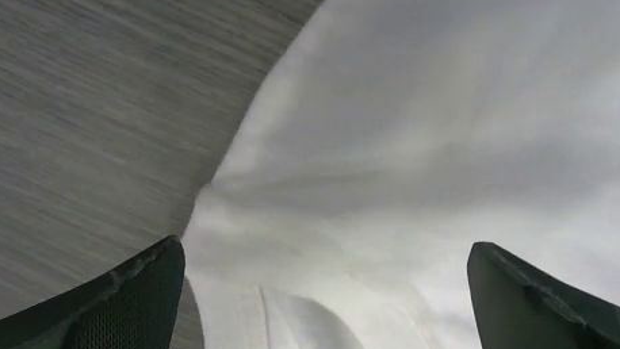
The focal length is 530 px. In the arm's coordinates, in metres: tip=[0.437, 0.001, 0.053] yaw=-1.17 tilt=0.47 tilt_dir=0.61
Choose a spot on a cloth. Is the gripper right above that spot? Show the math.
Cloth: pixel (535, 69)
Going straight down, the gripper lands at: (342, 196)
Gap right in the image ≈ 0.058 m
Gap up in the image ≈ 0.045 m
Image right, in the arm's axes = (cos(yaw), sin(yaw)) = (cos(-1.17), sin(-1.17)) = (0.390, -0.921)
Image up, in the arm's axes = (-sin(yaw), cos(yaw)) = (0.921, 0.390)
Move = gap right × image right + gap up × image up = 0.058 × (0.390, -0.921) + 0.045 × (0.921, 0.390) = (0.064, -0.036) m
New position = tip + move = (0.437, 0.001) + (0.064, -0.036) = (0.501, -0.035) m
Distance to move = √(0.064² + (-0.036)²) = 0.073 m
Lined up (within 0.02 m)? 0.073 ≥ 0.02, so no
